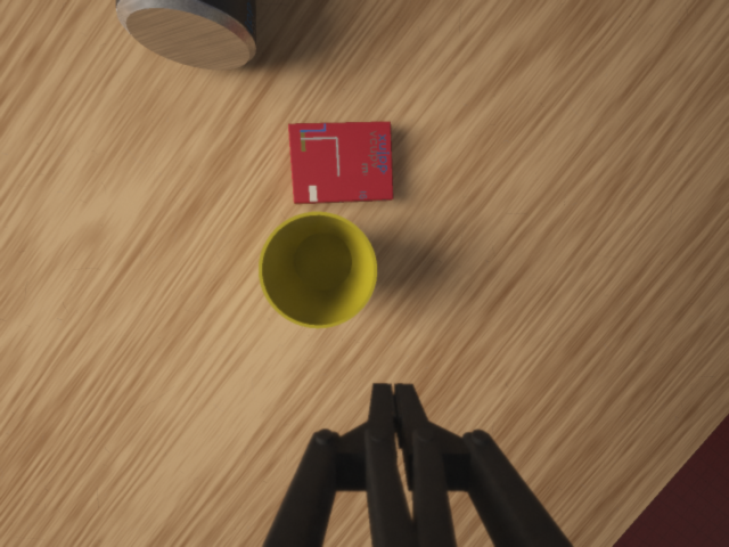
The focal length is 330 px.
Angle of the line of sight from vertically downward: 9°
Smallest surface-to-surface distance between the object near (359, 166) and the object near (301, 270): 0.018 metres
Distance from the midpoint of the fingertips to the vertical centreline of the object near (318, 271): 0.050 metres
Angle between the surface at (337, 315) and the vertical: 7°
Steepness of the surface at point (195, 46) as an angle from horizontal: 90°
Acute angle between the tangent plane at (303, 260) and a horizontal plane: 0°
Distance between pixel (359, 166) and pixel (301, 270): 0.090 metres
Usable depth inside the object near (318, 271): 0.060 metres
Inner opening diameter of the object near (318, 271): 0.067 metres
